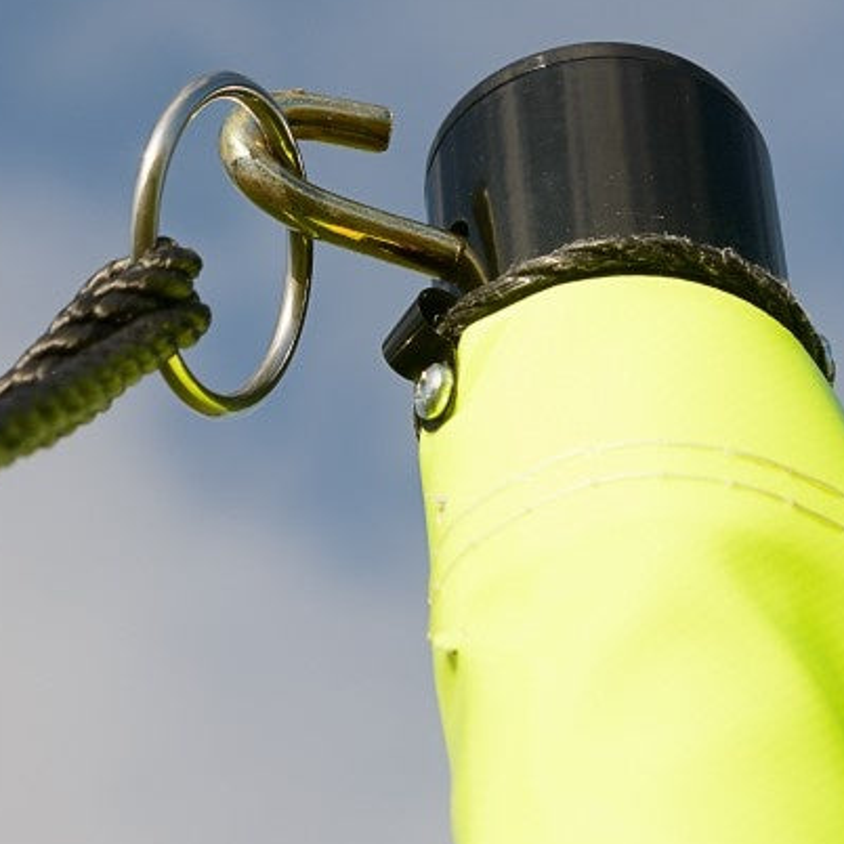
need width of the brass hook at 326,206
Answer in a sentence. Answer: That'd be about 23mm.
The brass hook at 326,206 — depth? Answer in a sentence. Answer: Its depth is about 497mm.
